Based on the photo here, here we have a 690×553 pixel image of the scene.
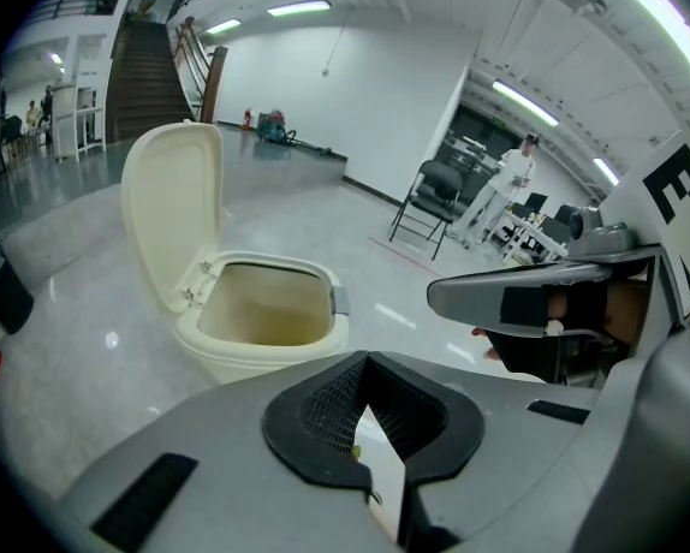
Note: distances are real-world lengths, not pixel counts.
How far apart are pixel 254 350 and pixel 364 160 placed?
9.433 ft

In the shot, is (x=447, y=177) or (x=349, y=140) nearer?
(x=447, y=177)

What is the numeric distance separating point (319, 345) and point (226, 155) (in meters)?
1.67

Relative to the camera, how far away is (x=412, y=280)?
116.2 cm

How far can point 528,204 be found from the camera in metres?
2.20

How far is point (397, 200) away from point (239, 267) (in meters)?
2.62

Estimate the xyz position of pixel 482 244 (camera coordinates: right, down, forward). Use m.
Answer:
(2.433, -0.537, 2.676)

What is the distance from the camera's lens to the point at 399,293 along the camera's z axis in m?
1.02

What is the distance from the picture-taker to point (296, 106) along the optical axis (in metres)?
2.35

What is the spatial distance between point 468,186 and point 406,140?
2776 mm

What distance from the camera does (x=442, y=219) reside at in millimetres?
1251

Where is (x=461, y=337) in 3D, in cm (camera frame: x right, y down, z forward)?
(64.5, 35.6, 89.1)

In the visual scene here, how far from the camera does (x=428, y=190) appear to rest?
3625 mm

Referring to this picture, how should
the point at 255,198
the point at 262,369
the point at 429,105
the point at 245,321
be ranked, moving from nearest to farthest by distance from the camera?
the point at 262,369 → the point at 245,321 → the point at 255,198 → the point at 429,105

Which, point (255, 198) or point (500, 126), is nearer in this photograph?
point (255, 198)

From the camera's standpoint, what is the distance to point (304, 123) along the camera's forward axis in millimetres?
2454

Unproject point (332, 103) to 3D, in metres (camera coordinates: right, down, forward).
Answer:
(-0.257, -2.651, 2.126)

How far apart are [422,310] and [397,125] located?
249.4cm

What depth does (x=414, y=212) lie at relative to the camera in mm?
2297

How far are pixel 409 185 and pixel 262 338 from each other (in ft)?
8.56

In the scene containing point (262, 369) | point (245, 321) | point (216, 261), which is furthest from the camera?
point (245, 321)

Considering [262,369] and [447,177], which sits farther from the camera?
[447,177]

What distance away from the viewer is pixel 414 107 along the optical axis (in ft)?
5.70
